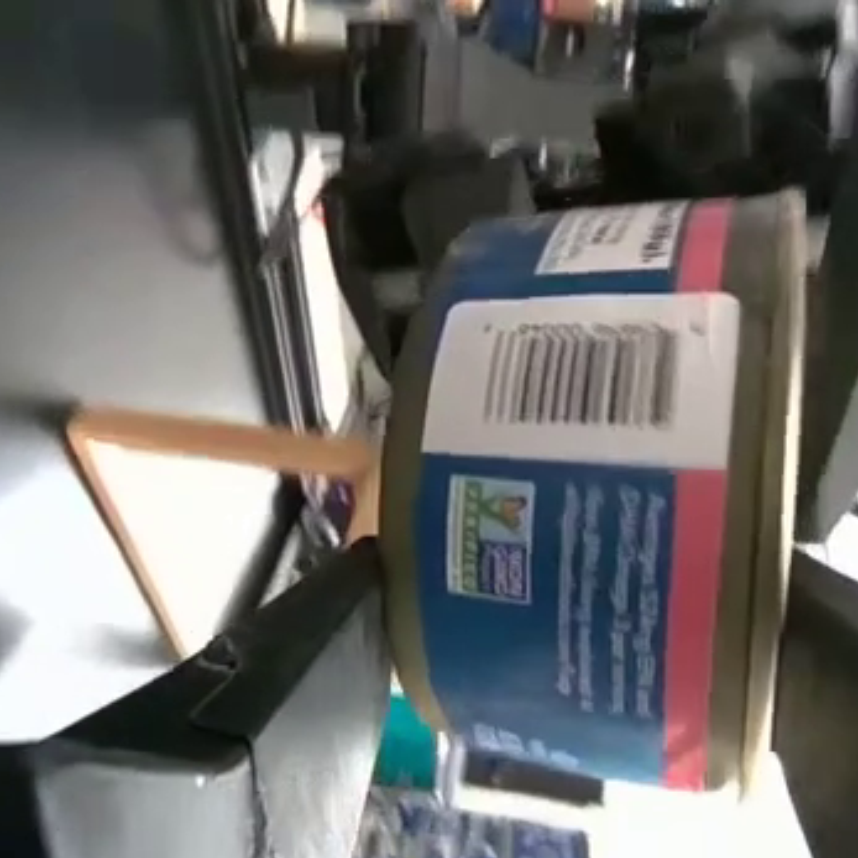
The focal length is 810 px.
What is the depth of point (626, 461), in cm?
8.7
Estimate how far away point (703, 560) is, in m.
0.086
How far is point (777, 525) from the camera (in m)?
0.085
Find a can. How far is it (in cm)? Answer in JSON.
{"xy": [594, 421], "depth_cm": 8.9}
